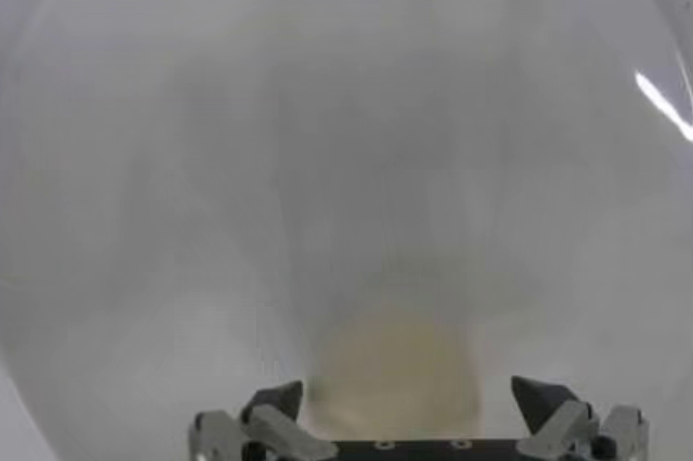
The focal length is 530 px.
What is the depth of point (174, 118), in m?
0.21
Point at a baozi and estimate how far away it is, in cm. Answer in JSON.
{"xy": [390, 358], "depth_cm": 24.5}
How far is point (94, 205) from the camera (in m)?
0.20
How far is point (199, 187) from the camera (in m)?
0.22
